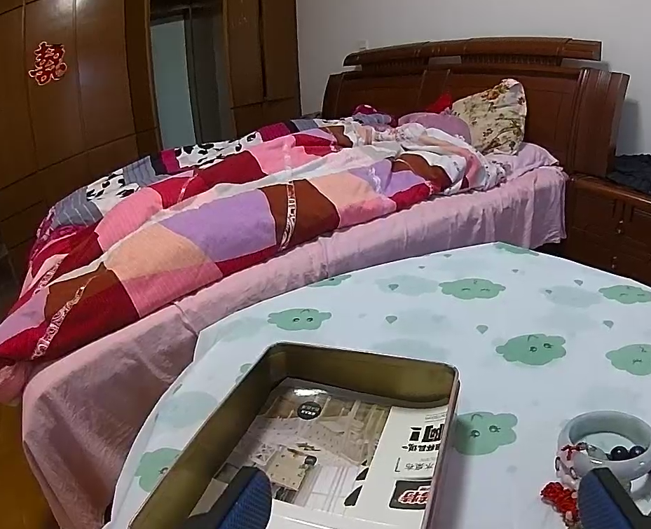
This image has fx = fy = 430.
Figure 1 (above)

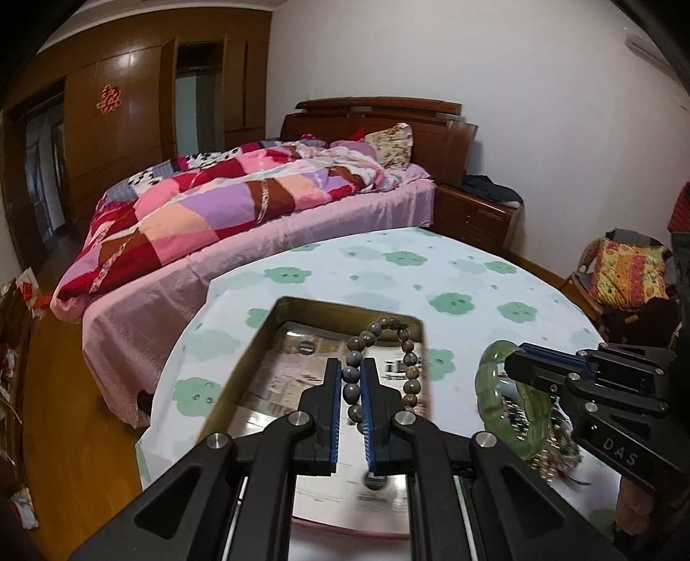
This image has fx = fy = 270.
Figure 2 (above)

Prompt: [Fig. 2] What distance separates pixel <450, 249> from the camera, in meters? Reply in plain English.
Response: 0.47 metres or so.

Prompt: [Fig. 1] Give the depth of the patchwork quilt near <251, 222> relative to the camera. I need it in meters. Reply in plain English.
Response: I'd estimate 1.03 metres.

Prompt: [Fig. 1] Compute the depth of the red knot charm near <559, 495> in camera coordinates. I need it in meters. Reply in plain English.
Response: Depth: 0.21 metres.

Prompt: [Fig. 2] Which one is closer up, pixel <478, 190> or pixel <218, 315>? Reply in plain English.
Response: It looks like pixel <218, 315> is nearer.

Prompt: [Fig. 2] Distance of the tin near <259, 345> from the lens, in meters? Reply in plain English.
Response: Close to 0.23 metres.

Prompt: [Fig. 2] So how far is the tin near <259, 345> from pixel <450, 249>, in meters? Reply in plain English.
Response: Roughly 0.39 metres.

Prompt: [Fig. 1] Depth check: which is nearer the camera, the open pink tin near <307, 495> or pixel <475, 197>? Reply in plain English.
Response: That would be the open pink tin near <307, 495>.

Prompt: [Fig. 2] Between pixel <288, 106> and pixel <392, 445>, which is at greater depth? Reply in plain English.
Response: Pixel <288, 106>, it's more distant.

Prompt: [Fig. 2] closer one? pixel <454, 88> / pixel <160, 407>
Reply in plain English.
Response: I'd say pixel <160, 407>.

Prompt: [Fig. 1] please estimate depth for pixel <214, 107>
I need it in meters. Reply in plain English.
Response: Somewhere near 3.54 metres.

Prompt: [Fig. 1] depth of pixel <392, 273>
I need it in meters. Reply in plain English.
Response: Approximately 0.52 metres.

